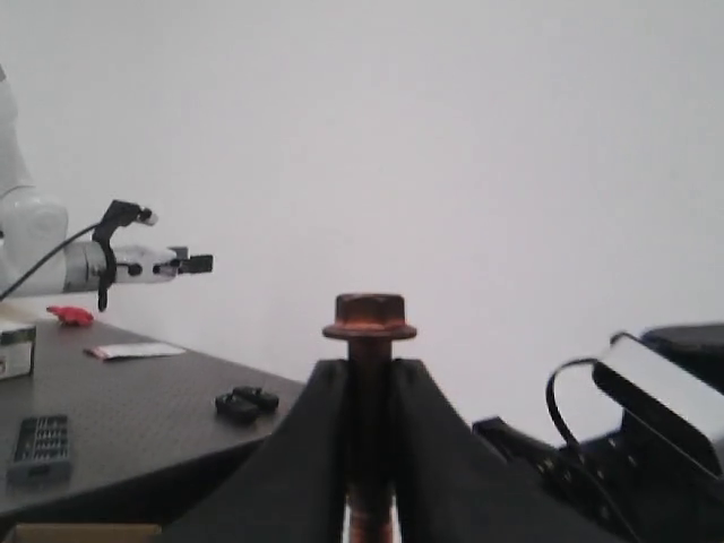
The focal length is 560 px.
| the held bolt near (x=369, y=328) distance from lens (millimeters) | 110 |
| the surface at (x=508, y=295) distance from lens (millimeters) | 869 |
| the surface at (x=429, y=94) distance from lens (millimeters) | 954 |
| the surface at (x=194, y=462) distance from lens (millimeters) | 747 |
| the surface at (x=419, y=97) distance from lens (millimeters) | 964 |
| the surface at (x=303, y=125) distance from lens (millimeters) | 1113 |
